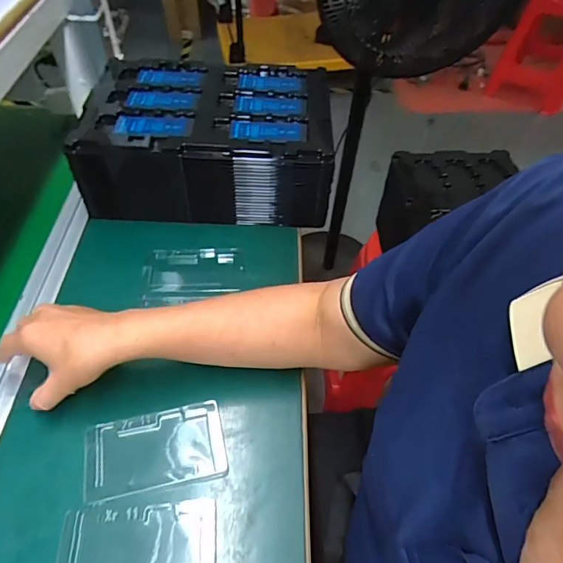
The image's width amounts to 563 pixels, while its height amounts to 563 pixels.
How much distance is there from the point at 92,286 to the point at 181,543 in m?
0.36

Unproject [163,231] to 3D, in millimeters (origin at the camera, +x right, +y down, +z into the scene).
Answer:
(-165, -70, 617)

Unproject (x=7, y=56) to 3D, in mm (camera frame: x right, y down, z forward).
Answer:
(-433, -356, 697)

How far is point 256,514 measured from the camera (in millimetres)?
393

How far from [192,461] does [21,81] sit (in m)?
0.69

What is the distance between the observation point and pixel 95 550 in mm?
364

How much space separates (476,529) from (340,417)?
1.238 feet

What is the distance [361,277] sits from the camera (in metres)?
0.39

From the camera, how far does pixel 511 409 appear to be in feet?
0.66

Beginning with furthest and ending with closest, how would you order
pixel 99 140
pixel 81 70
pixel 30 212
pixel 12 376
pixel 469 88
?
pixel 469 88, pixel 30 212, pixel 81 70, pixel 99 140, pixel 12 376

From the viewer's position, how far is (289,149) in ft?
1.80

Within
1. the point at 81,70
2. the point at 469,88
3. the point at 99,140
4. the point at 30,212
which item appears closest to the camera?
the point at 99,140

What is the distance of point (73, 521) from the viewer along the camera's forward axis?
1.229 ft

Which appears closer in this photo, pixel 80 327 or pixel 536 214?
pixel 536 214

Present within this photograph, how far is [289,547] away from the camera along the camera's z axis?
380 millimetres

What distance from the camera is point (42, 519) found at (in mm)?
376

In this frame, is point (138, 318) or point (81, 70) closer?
point (138, 318)

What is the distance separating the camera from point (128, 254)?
613 mm

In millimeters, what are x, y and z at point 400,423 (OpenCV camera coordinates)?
(82, 98, 303)

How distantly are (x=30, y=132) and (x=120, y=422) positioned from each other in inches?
25.68

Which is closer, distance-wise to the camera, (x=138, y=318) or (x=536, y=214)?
(x=536, y=214)

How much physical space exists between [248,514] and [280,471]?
1.85 inches

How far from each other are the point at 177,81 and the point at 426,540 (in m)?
0.63
